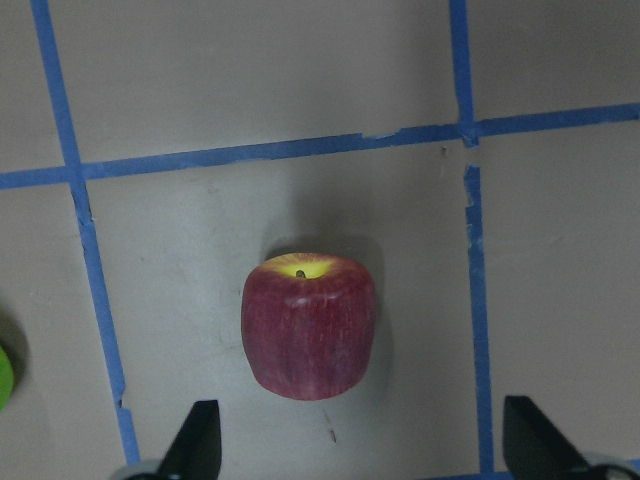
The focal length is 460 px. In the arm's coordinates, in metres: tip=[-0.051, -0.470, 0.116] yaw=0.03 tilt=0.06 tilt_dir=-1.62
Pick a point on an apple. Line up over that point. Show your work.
Apple: at (307, 322)
Going straight down, the gripper lands at: (349, 331)
Error right in the image ≈ -0.021 m
Error up in the image ≈ 0.007 m
Image right, in the arm's axes = (cos(yaw), sin(yaw)) = (cos(0.03), sin(0.03)) = (1.000, 0.030)
Image up, in the arm's axes = (-sin(yaw), cos(yaw)) = (-0.030, 1.000)
Move = error right * image right + error up * image up = -0.021 * (1.000, 0.030) + 0.007 * (-0.030, 1.000) = (-0.021, 0.006) m
New position = tip + move = (-0.051, -0.470) + (-0.021, 0.006) = (-0.072, -0.464) m
Length of the move = sqrt((-0.021)^2 + 0.006^2) = 0.022 m
Lined up before the move (within 0.02 m)? 0.022 >= 0.02, so no
